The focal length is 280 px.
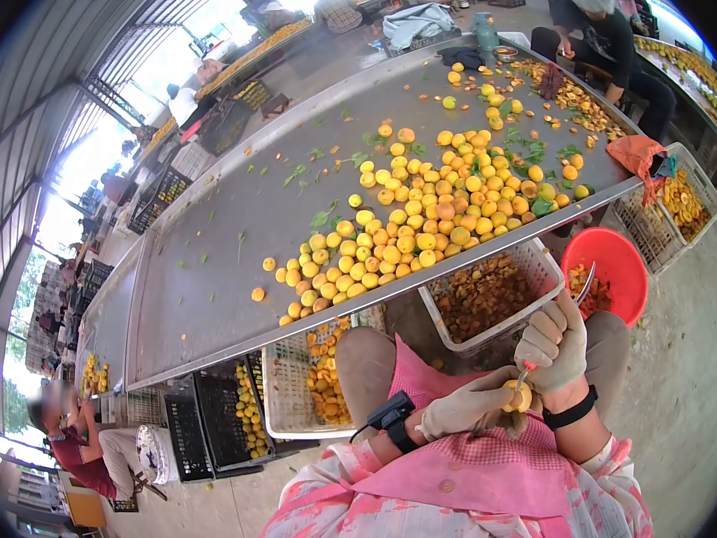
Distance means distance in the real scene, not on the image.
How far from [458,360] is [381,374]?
16.96 inches

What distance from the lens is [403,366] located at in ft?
1.81

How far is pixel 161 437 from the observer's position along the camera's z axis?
2.873 feet

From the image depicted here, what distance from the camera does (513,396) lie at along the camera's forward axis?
0.26m

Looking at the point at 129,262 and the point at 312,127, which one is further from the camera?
the point at 129,262

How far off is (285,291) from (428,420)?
0.52m

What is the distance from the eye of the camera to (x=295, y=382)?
910mm

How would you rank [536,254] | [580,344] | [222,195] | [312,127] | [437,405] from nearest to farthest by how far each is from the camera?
[580,344] → [437,405] → [536,254] → [312,127] → [222,195]

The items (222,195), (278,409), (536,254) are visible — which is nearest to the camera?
(536,254)

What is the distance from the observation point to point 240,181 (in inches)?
43.76

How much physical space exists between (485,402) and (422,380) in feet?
1.09

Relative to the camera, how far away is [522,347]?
0.884ft

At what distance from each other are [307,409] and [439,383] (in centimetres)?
53.9

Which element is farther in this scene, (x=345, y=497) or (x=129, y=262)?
(x=129, y=262)

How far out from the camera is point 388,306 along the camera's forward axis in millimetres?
1009

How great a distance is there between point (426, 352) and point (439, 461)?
0.68 meters

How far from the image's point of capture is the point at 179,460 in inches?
32.48

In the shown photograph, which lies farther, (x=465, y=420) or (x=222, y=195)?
(x=222, y=195)

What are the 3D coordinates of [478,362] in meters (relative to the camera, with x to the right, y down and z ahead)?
(0.378, 0.288, 0.774)

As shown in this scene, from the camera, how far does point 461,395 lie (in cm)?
29.1

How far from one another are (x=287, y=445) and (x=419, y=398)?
0.53m

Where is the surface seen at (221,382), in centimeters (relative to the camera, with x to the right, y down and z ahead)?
(-62.4, 50.8, 106.3)

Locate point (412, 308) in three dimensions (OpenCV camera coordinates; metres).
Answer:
(0.186, 0.135, 0.930)
